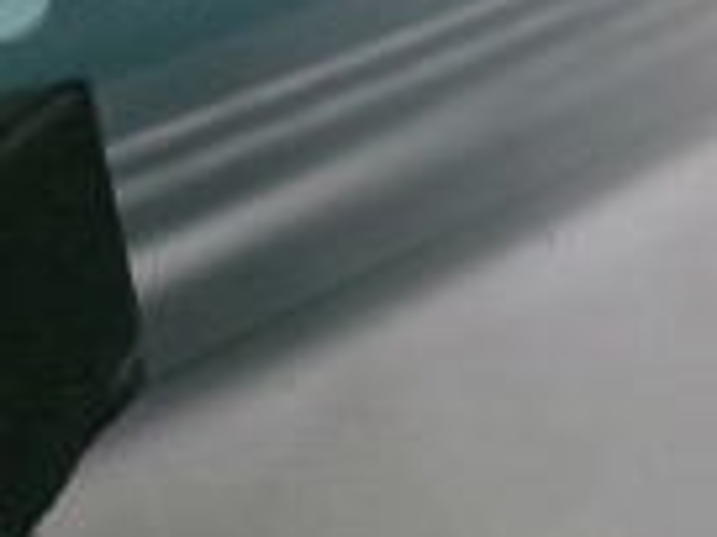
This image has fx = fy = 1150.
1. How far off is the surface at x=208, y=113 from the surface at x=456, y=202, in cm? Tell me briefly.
approx 3.2 cm
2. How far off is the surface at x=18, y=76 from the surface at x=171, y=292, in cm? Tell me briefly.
approx 2.9 cm
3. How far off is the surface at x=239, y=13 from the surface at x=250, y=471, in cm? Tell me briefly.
approx 5.7 cm
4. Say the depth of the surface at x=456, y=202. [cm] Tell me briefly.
The camera is 14.5 cm from the surface at x=456, y=202.
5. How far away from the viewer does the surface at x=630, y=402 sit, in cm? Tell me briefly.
13.5 cm.
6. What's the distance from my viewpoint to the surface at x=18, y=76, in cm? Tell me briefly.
I'd say 13.9 cm.
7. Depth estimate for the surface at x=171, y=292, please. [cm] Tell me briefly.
The surface at x=171, y=292 sits about 13.9 cm away.
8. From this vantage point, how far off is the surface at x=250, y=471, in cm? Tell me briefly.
Depth: 13.1 cm.
